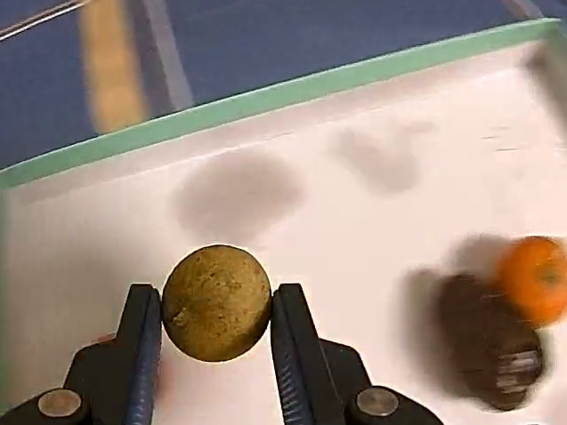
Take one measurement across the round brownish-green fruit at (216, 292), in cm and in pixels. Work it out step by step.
True size ≈ 2.6 cm
Edge pixels: (216, 245), (216, 361)
Size in pixels = 361 - 245 = 116 px
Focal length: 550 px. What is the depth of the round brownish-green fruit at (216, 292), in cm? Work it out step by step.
Depth = focal length * true size / size in pixels = 550 * 2.6 / 116 = 12.3 cm
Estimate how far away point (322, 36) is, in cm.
28.4
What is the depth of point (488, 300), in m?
0.169
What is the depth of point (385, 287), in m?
0.210
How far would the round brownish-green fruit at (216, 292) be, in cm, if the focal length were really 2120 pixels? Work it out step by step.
Depth = focal length * true size / size in pixels = 2120 * 2.6 / 116 = 47.5 cm
